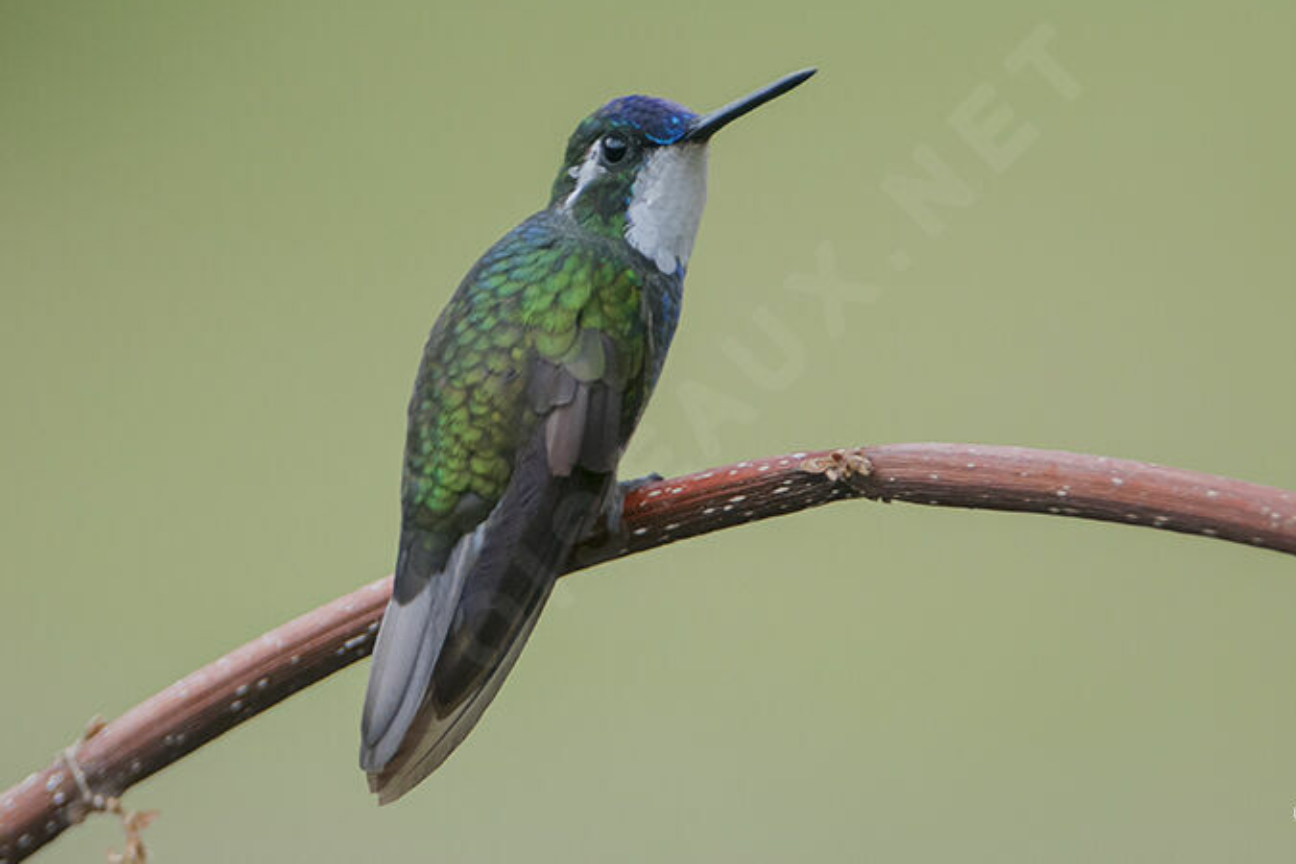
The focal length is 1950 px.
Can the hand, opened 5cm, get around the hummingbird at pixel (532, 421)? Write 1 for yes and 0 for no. 1
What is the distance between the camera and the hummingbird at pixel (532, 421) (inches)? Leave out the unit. 9.7
